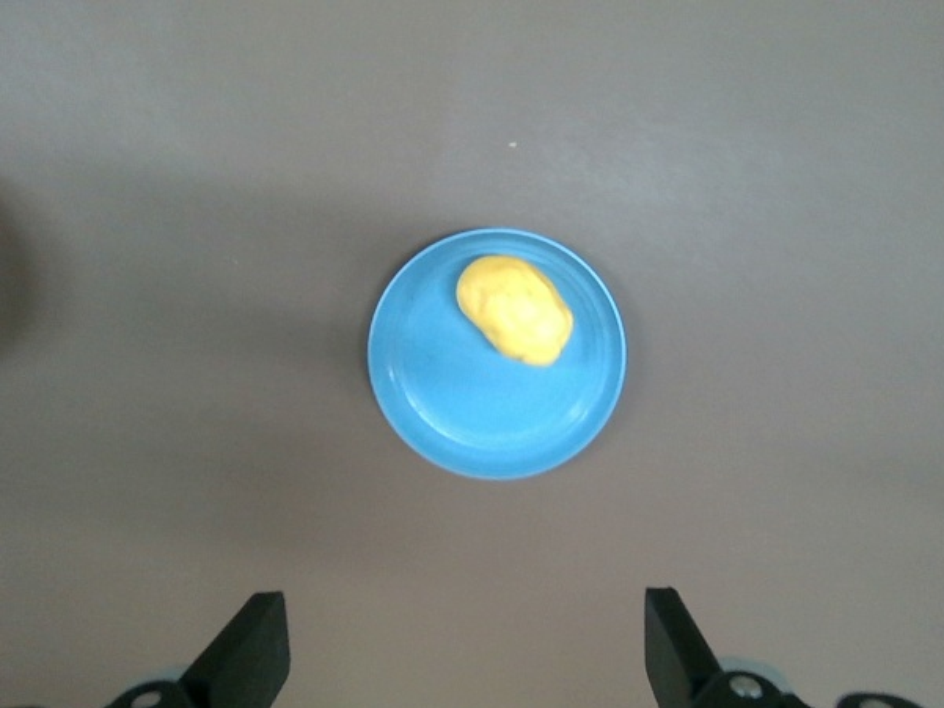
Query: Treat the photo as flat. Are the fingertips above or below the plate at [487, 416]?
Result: below
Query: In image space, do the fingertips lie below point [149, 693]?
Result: no
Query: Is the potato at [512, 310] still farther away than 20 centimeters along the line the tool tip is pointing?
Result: yes
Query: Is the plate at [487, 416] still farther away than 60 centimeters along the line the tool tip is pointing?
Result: no
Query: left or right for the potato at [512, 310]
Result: right
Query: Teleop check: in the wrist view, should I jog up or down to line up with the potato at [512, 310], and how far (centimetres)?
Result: 7.7 centimeters up
